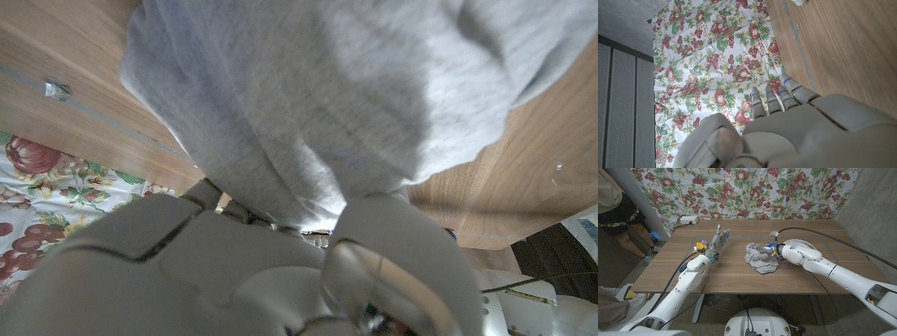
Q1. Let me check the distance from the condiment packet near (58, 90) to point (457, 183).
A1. around 419 mm

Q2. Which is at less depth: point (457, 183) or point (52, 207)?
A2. point (457, 183)

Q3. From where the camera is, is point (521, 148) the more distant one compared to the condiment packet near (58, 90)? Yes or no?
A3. no

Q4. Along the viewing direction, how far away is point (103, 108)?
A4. around 214 mm

